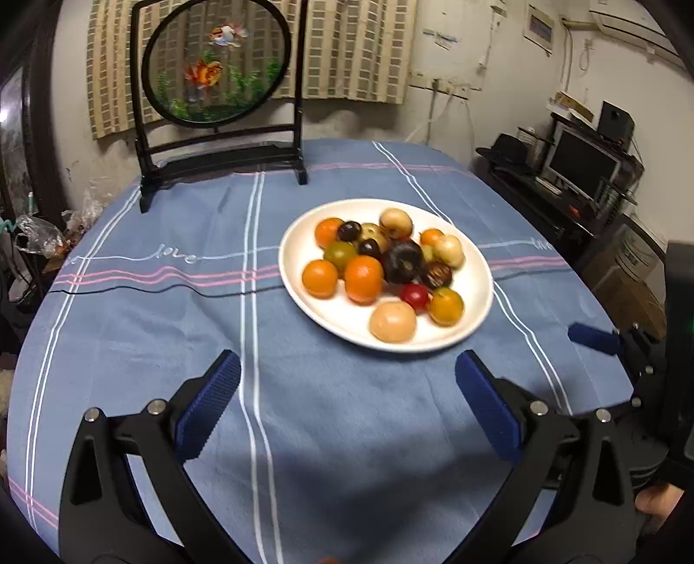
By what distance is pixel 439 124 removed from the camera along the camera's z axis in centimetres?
112.0

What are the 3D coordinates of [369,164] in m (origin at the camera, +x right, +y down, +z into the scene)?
(0.051, -0.248, 0.560)

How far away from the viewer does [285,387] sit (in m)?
0.213

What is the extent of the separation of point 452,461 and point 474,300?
17.9 cm

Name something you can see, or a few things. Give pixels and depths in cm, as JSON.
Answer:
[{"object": "dark purple fruit", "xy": [404, 260], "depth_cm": 26.6}, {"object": "round goldfish screen", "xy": [217, 65], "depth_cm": 34.1}, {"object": "bench", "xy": [174, 330], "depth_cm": 23.1}]

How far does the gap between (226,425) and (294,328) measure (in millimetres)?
118

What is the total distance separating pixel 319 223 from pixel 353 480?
11.18 inches

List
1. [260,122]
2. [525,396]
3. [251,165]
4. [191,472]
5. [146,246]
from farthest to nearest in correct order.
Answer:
[260,122] → [251,165] → [146,246] → [191,472] → [525,396]

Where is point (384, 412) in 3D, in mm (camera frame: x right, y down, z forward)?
(33, 116, 203)

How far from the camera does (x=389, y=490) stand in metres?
0.152

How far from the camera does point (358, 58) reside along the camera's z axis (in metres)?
0.753

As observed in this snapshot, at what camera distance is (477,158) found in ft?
4.182

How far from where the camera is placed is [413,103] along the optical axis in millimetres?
1036

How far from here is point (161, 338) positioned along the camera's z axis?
22.3 centimetres

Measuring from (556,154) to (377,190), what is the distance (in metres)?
1.382

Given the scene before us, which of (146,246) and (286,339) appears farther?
(146,246)

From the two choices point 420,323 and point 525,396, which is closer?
point 525,396

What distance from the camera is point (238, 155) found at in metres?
0.486
